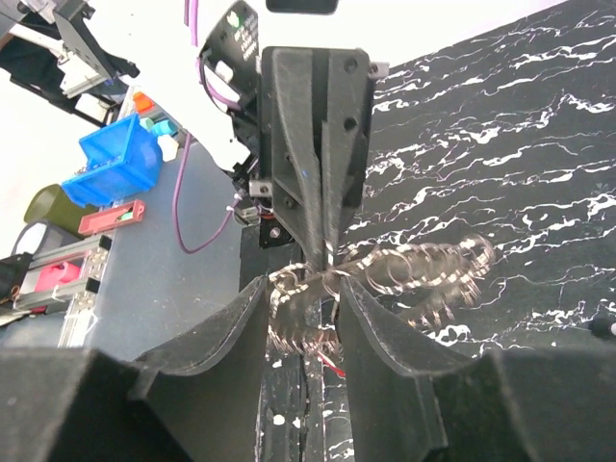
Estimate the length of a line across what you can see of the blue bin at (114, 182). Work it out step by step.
True size ≈ 23.7 cm
Opposite edges: (63, 184), (157, 145)
Apparent size = √((157 − 63)² + (184 − 145)²) = 102 px
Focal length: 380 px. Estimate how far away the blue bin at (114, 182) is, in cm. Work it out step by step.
Depth = focal length × true size ÷ apparent size = 380 × 23.7 ÷ 102 = 88.3 cm
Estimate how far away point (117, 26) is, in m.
0.372
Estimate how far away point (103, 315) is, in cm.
79.1
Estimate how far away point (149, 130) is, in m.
0.966
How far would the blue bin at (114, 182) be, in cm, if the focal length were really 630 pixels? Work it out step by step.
Depth = focal length × true size ÷ apparent size = 630 × 23.7 ÷ 102 = 146.4 cm
